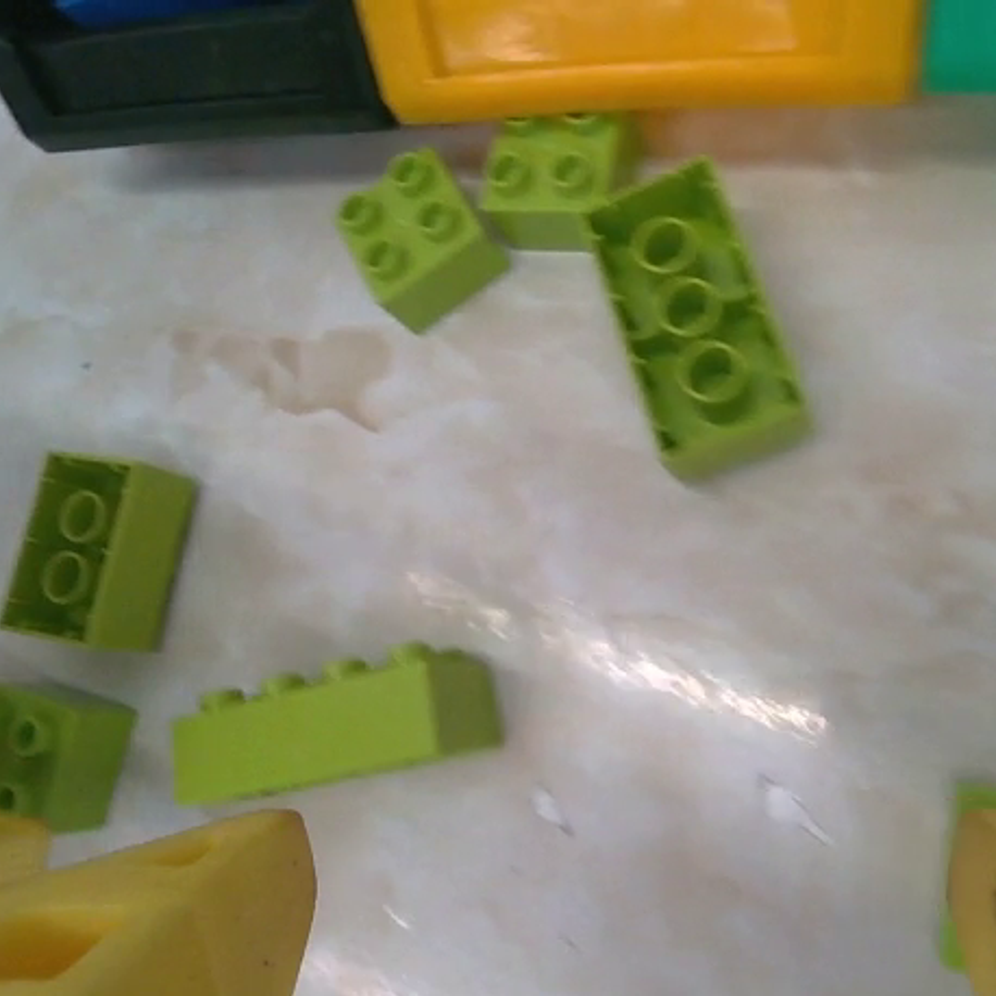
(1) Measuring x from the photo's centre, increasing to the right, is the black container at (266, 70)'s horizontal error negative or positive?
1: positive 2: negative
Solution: 2
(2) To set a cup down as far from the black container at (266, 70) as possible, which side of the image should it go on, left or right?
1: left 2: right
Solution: 2
